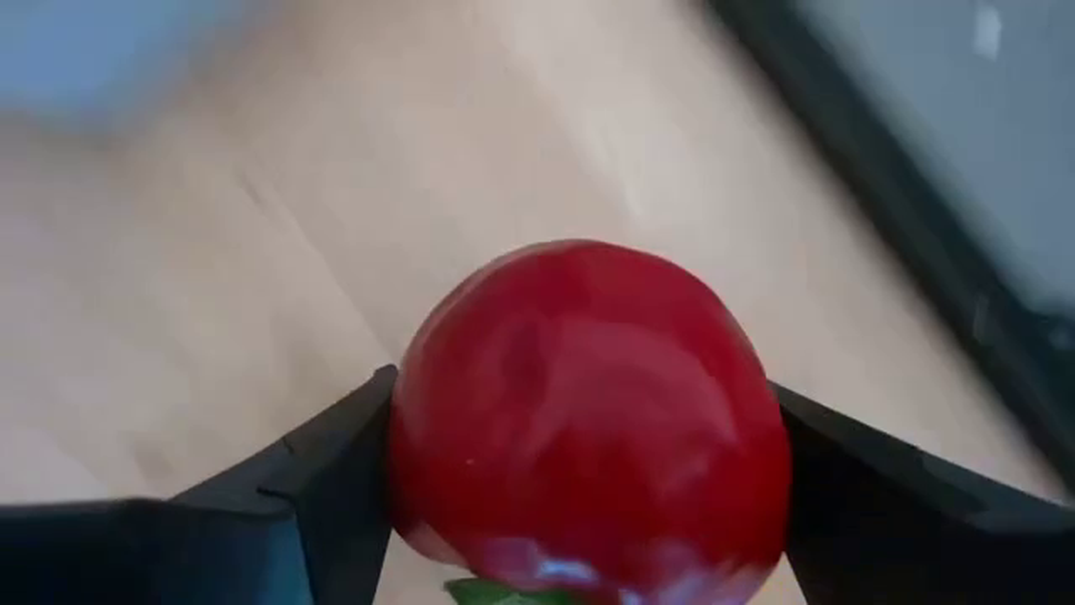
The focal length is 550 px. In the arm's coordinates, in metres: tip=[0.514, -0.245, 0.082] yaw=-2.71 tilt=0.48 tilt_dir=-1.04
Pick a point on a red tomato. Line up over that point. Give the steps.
Red tomato: pixel (592, 459)
Spot straight below the gripper: (593, 396)
Error right in the image ~ -0.002 m
Error up in the image ~ -0.006 m
Image right, in the arm's axes = (cos(yaw), sin(yaw)) = (cos(-2.71), sin(-2.71)) = (-0.908, -0.418)
Image up, in the arm's axes = (-sin(yaw), cos(yaw)) = (0.418, -0.908)
Move = error right * image right + error up * image up = -0.002 * (-0.908, -0.418) + (-0.006) * (0.418, -0.908) = (-0.001, 0.006) m
Goal = tip + move = (0.514, -0.245) + (-0.001, 0.006) = (0.513, -0.239) m
Length of the move = sqrt((-0.001)**2 + 0.006**2) = 0.006 m
Lined up before the move (within 0.02 m)? 0.006 < 0.02, so yes
